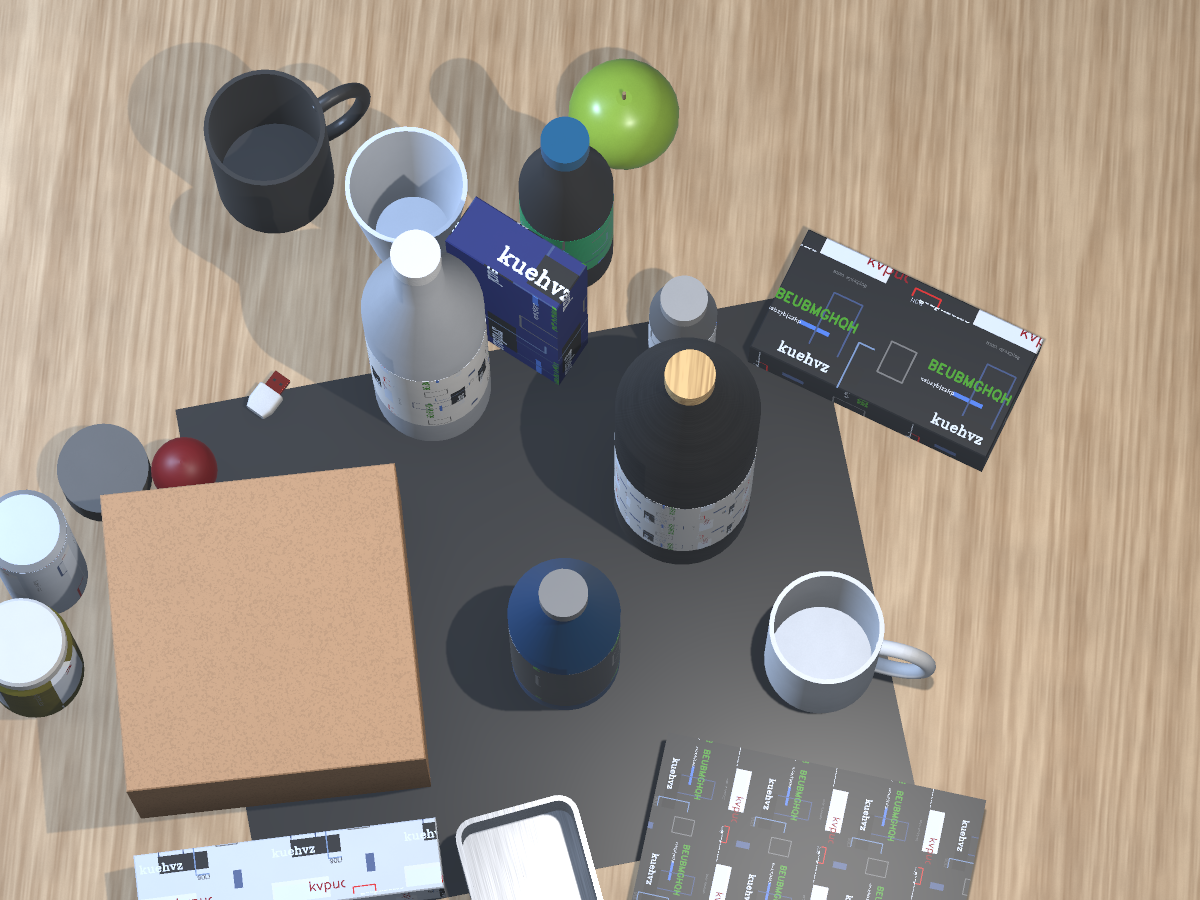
the ball at 183,464 depth estimate: 3.07 meters
range to the cup at 405,186: 3.14 meters
Euclidean distance the can at 39,551 to the cup at 405,186: 0.37 meters
the can at 39,551 camera depth: 2.96 meters
